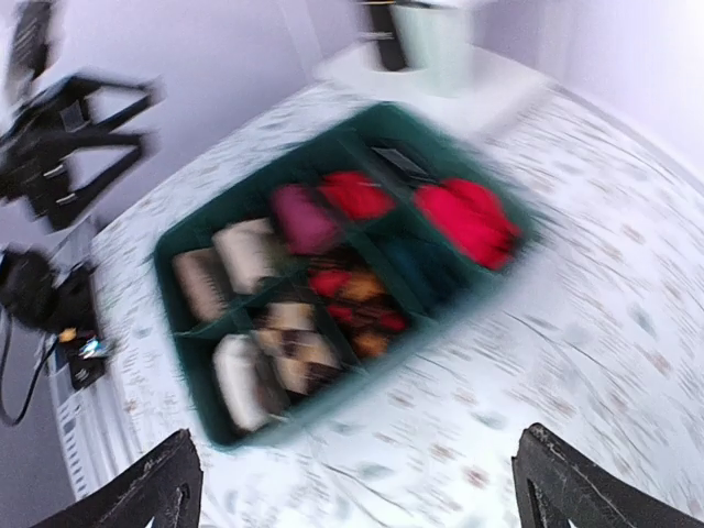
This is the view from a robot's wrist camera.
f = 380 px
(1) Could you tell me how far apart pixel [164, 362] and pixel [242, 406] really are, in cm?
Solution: 15.8
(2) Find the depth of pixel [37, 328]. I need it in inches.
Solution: 13.5
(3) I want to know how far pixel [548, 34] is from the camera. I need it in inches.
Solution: 16.1
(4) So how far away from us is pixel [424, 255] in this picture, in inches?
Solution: 12.4
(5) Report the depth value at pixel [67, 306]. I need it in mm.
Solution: 387
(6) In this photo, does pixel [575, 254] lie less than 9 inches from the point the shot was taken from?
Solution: No.
